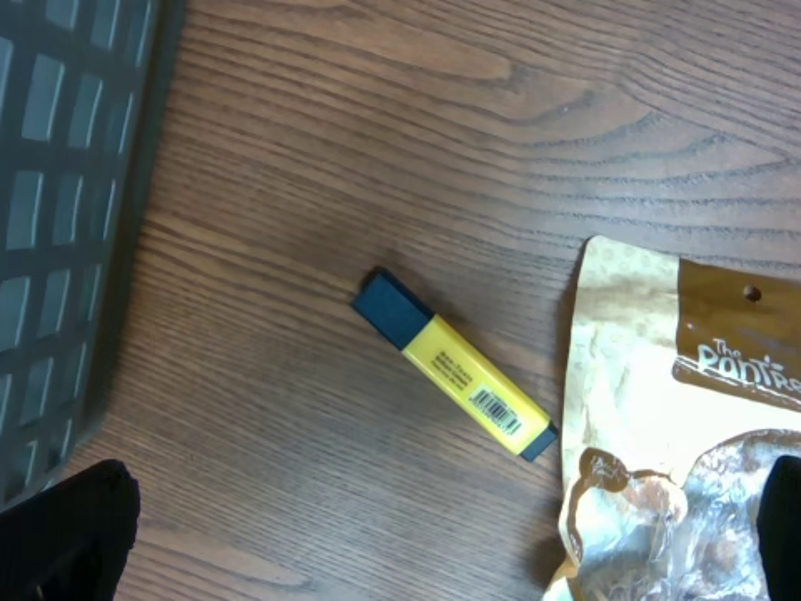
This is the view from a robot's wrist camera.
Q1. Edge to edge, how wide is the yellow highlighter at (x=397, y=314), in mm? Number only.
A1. 24

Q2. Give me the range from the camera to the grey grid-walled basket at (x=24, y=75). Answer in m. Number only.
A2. 0.155

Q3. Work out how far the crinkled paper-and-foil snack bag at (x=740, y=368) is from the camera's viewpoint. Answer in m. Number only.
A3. 0.225

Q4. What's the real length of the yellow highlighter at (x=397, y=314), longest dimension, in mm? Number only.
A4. 115

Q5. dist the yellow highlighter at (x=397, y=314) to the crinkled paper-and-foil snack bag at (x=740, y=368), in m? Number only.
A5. 0.148

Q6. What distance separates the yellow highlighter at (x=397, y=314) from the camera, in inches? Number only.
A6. 9.9

